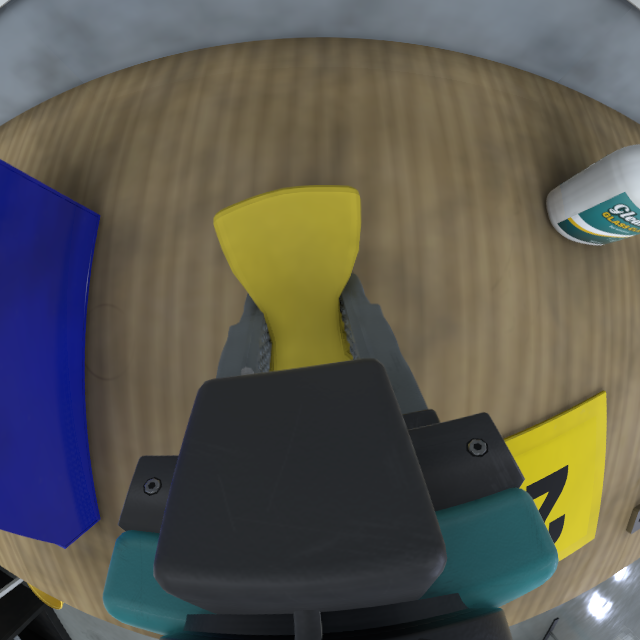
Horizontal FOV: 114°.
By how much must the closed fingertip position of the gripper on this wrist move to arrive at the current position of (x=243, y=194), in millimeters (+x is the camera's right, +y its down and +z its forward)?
(-53, -87, 73)

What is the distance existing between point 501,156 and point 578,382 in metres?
0.23

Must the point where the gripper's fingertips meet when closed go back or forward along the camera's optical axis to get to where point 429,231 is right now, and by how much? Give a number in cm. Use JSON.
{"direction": "forward", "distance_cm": 7.3}

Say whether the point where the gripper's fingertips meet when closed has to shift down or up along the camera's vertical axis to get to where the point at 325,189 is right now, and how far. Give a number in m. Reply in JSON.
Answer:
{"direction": "up", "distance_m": 0.047}

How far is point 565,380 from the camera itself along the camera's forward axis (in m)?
0.24

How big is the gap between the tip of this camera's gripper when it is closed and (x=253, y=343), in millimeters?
57

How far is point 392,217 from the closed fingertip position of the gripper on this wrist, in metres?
0.12

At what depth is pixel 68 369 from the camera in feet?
0.69

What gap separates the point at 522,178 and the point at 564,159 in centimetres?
8.0

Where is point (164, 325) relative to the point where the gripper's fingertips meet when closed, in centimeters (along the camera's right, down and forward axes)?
(-11.6, 1.8, 6.9)

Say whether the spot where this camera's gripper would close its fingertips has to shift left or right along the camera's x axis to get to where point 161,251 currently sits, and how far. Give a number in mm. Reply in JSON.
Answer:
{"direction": "left", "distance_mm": 122}

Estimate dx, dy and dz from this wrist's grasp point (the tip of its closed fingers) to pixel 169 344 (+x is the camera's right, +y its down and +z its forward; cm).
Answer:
(-11.1, 3.3, 6.8)

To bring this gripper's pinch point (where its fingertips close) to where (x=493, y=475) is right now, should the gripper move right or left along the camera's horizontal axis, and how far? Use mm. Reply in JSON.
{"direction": "right", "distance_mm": 40}

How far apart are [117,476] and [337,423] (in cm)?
29.8

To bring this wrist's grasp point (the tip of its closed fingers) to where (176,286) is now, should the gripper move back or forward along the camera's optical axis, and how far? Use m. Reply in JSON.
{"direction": "forward", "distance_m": 0.070}

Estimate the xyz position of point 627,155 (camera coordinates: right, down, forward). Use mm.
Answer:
(219, -117, 132)

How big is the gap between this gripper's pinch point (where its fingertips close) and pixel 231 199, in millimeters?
128

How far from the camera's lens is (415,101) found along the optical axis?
0.25 metres

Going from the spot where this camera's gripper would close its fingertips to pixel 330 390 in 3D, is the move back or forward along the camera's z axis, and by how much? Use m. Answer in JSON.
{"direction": "back", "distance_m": 0.123}

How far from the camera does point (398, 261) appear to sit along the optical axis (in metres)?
0.24
